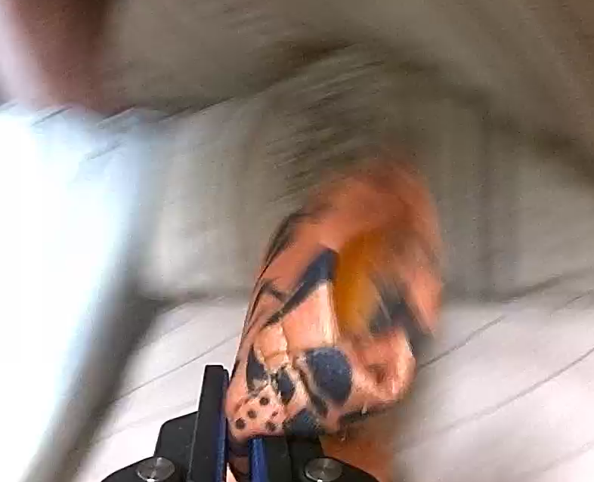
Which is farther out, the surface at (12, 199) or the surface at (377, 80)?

surface at (12, 199)

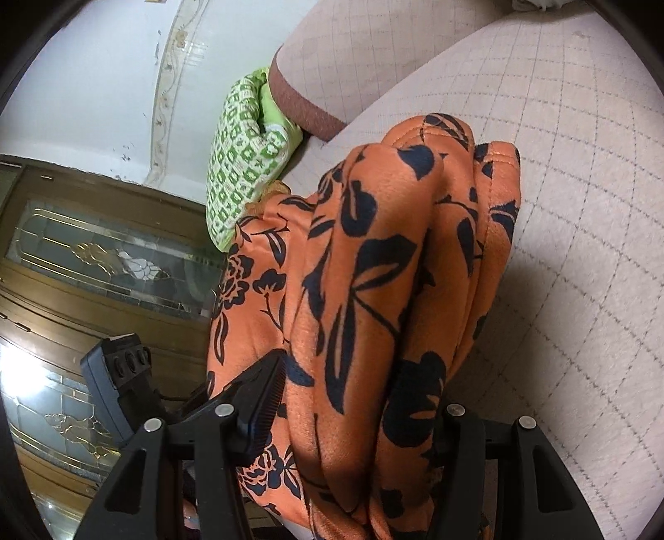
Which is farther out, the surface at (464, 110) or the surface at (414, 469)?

surface at (464, 110)

